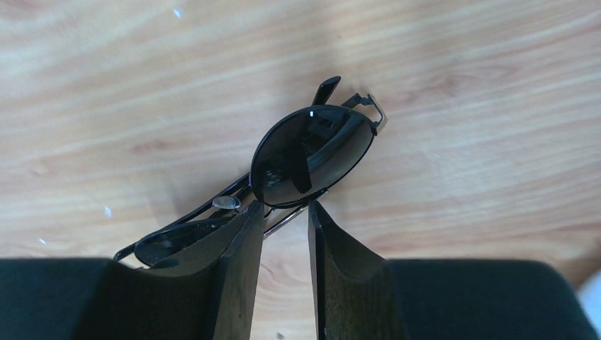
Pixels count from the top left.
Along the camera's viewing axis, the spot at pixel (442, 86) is 0.13m out.
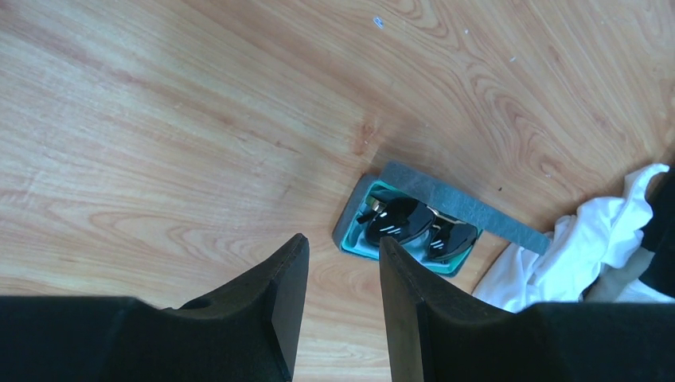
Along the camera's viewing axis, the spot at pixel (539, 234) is 0.28m out.
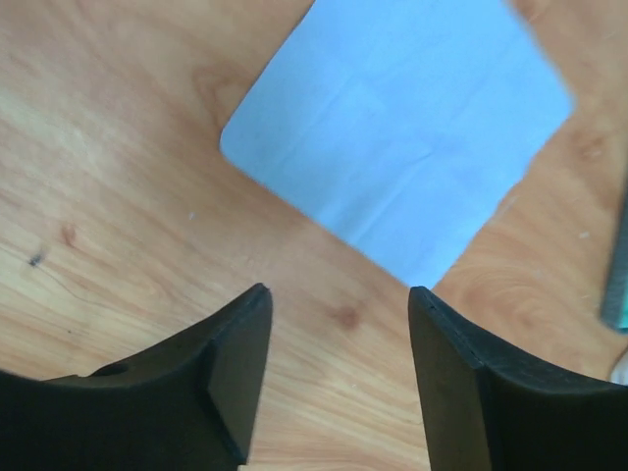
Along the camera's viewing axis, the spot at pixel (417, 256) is 0.22m out.
